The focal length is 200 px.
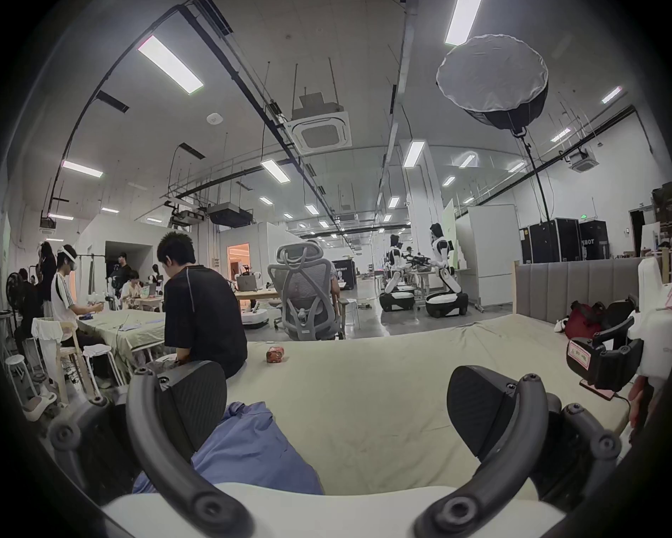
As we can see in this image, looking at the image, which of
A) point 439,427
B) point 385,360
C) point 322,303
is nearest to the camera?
point 439,427

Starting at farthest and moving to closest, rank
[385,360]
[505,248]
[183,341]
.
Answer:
[505,248] > [385,360] > [183,341]

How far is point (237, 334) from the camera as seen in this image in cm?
85.9

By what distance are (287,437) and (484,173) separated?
7.88 meters

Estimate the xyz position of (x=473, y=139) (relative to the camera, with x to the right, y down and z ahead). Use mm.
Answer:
(3901, -3709, 4092)

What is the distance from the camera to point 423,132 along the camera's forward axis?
4217 mm

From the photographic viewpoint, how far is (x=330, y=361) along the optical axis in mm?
915

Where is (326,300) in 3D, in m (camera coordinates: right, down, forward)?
(-0.070, 0.233, 1.469)

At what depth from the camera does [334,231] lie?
701.0 cm

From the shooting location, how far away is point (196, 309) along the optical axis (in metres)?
0.69

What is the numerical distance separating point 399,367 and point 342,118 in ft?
9.75

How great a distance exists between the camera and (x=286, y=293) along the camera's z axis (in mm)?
1462

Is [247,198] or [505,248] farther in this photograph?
[247,198]

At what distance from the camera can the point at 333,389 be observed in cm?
65.2

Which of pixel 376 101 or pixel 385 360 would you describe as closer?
pixel 385 360

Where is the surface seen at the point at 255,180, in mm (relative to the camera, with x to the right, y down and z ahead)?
(-2515, -2741, 5588)

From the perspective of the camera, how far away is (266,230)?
5937 millimetres

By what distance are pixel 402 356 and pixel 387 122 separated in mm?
5062

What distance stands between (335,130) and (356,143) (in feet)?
8.86

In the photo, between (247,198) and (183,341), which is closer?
(183,341)

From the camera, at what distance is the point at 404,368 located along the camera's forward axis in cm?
74.6

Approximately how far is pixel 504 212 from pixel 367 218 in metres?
5.00

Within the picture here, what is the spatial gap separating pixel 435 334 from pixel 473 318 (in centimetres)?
190.5
